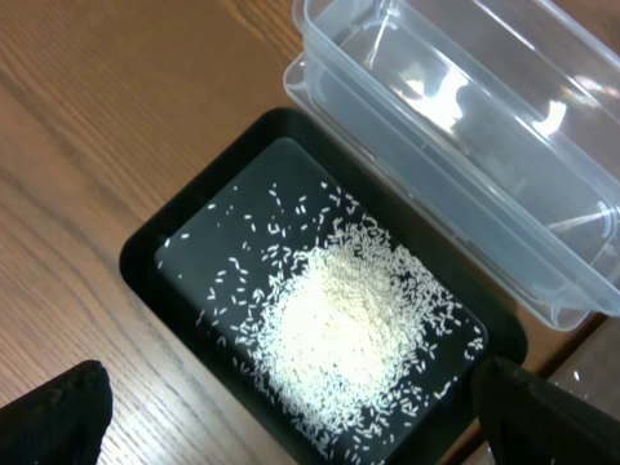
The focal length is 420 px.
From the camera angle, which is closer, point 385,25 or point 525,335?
point 525,335

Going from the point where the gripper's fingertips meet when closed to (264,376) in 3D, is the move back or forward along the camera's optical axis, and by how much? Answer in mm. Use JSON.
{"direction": "forward", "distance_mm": 234}

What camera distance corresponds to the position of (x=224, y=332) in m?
0.33

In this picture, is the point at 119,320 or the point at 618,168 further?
the point at 618,168

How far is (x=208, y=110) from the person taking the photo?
0.36 metres

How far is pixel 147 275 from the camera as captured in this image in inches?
13.11

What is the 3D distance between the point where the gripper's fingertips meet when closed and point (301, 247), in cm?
25.3

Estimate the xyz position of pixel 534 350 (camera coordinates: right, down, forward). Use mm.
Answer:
(184, 97, 352)

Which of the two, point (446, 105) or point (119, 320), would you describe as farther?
point (446, 105)

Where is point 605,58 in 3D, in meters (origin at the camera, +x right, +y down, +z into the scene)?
(0.197, -0.117, 0.288)

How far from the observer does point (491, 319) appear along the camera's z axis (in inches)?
13.75

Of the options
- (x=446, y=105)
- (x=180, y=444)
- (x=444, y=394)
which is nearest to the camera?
(x=180, y=444)

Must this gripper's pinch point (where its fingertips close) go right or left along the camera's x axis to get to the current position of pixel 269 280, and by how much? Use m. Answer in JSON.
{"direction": "left", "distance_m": 0.028}

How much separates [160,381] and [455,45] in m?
0.37

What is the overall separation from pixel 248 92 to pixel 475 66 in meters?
0.20

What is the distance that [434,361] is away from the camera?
34.2 centimetres

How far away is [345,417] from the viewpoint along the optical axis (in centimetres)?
32.9

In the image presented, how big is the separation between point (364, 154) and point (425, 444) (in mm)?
237

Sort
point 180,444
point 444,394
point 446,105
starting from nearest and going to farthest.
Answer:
point 180,444, point 444,394, point 446,105

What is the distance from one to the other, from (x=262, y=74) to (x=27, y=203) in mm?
228

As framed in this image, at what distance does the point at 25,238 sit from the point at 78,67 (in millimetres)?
155

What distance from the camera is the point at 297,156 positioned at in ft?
1.18

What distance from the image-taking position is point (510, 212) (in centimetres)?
26.7

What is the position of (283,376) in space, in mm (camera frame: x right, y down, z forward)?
(-21, 114, 330)

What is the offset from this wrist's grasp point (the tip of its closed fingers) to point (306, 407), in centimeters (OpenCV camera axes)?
(0.3, 10.3, 23.3)

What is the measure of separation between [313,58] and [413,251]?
172mm

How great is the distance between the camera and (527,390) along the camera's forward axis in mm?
76
